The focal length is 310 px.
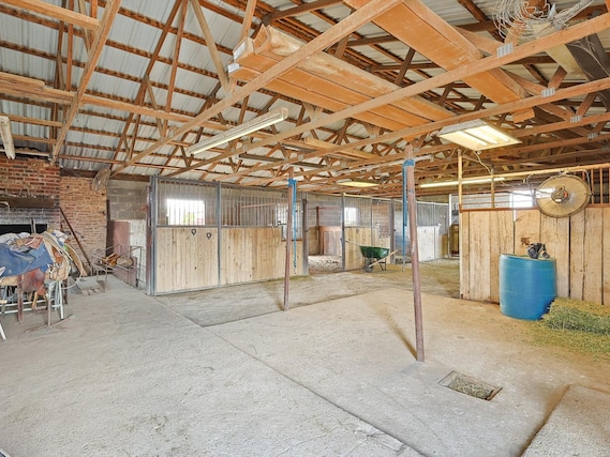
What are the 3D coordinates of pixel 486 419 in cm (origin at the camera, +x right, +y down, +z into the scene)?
(121, 128, 213)

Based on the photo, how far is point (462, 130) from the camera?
3737 millimetres

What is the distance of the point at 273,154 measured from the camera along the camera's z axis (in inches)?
338

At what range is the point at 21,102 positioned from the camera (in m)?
5.05

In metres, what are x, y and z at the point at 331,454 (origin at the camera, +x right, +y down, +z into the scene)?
(0.15, 1.27, 1.73)

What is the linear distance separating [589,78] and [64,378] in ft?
17.5

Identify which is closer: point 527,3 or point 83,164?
point 527,3

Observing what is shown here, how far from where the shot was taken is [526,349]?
336 centimetres

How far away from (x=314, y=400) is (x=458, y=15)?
3.73 metres

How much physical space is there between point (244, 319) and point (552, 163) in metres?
9.20

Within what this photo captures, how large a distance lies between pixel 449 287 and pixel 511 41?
5709 mm

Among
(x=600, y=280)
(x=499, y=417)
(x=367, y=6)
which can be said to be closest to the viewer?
(x=367, y=6)

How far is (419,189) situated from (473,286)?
8.01 meters

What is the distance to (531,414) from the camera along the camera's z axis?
2.20 metres

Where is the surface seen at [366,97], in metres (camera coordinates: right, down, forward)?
(0.58, -1.26, 3.00)

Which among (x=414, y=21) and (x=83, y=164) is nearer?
(x=414, y=21)

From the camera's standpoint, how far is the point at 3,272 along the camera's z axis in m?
3.63

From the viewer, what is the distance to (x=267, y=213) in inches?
317

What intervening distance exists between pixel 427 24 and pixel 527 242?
4.37 m

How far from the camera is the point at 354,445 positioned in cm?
181

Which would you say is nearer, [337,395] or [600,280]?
[337,395]

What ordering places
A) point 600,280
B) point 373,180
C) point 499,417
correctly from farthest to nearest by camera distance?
point 373,180, point 600,280, point 499,417

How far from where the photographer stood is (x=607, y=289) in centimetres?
433
